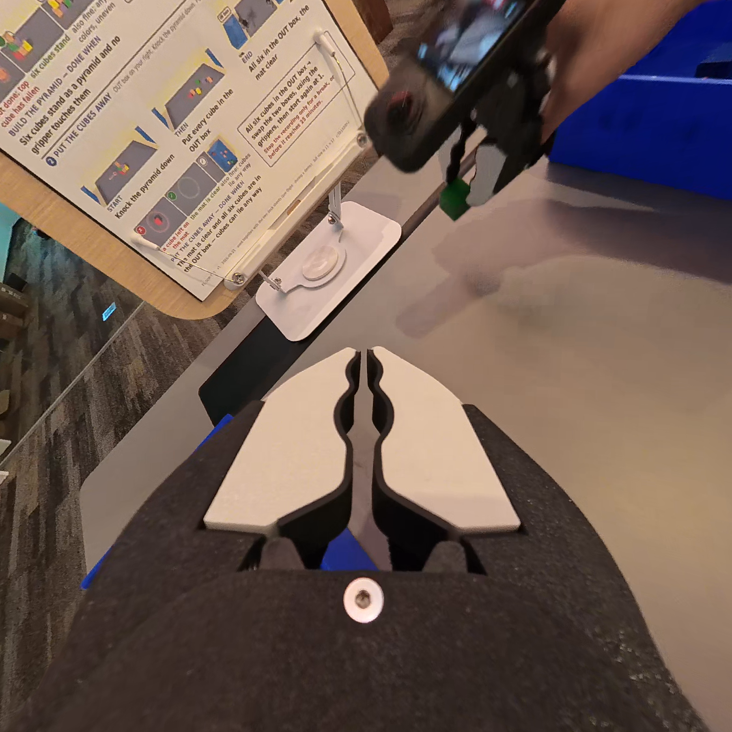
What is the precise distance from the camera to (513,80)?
0.629 ft

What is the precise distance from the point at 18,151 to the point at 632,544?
1.766ft

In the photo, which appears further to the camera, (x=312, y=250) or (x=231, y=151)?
(x=312, y=250)

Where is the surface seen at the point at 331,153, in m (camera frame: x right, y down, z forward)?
(-0.036, -0.219, 0.339)

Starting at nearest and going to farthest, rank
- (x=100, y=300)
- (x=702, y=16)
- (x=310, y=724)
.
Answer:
(x=310, y=724)
(x=702, y=16)
(x=100, y=300)

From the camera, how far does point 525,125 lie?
0.209 meters

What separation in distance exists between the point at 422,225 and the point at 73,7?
36.1 centimetres

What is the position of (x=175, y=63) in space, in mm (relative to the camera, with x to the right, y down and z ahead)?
(-157, -250, 274)

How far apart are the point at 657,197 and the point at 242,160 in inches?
15.83

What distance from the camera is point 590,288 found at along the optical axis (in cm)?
31.2

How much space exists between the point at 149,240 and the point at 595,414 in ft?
1.386

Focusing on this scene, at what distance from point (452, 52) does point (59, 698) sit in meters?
0.254

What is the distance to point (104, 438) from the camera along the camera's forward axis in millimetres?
1961

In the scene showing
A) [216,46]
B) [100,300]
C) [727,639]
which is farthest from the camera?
[100,300]

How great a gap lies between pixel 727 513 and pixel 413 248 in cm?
38.2

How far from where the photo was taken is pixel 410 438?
0.084m

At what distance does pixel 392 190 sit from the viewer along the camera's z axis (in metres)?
0.507

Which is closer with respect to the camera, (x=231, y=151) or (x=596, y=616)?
(x=596, y=616)

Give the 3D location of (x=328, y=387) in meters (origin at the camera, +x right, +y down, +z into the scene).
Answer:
(-0.012, 0.007, 0.102)

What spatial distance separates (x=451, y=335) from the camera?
0.358 meters

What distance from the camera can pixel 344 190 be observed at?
1.855 m

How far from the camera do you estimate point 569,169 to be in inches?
14.86

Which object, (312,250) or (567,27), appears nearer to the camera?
(567,27)
